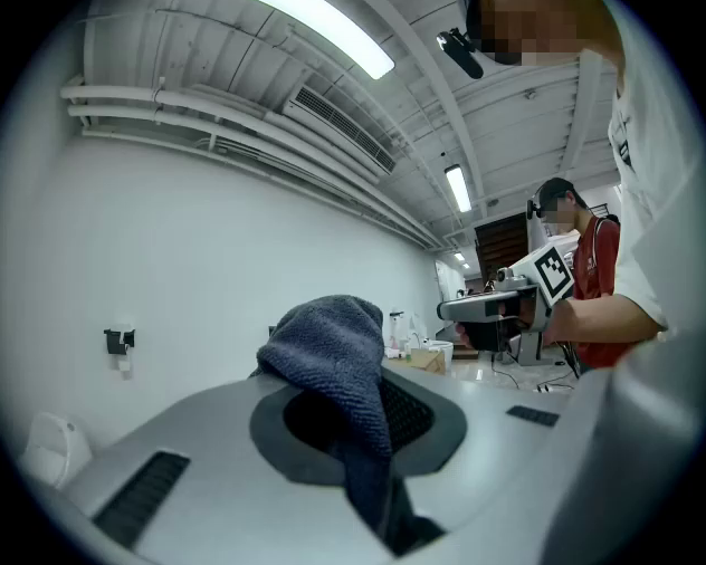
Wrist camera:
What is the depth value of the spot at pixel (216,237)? The depth is 102.9cm.
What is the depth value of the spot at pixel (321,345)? The depth is 7.8cm.
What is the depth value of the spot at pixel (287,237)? The depth is 149.9cm.
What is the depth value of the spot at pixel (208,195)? The depth is 99.6cm.
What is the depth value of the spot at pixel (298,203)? The depth is 166.1cm.
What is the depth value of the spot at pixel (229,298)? The depth is 104.7cm.
